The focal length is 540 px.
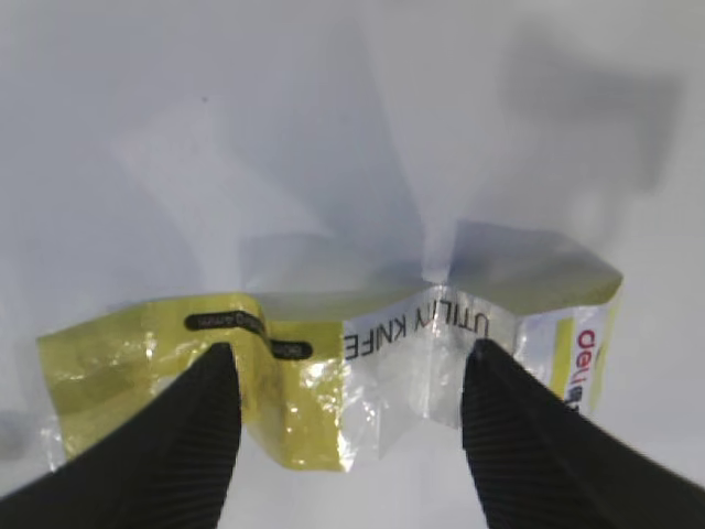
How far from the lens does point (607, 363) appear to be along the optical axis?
0.493 ft

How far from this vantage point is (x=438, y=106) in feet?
0.385

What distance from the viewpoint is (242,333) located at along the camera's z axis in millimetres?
130

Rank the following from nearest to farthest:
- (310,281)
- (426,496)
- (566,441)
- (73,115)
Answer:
(566,441), (73,115), (310,281), (426,496)

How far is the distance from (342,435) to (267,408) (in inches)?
0.75

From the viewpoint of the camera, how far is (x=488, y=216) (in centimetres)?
12.9

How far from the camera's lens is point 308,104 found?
0.371 ft

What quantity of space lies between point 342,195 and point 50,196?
2.38 inches

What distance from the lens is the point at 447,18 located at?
11.1 centimetres

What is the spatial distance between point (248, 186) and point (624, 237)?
0.305 feet

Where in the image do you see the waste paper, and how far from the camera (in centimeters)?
(329, 375), 11.8 centimeters

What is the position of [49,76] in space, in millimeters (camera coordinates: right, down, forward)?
(-58, -32, 104)

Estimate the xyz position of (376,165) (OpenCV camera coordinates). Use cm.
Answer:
(0.5, -1.7, 12.0)

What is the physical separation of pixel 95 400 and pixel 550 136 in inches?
4.62

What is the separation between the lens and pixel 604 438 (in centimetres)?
8.0

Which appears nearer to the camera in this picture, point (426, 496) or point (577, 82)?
point (577, 82)

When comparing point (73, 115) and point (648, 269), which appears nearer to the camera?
point (73, 115)

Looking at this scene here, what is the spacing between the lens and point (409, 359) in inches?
5.36
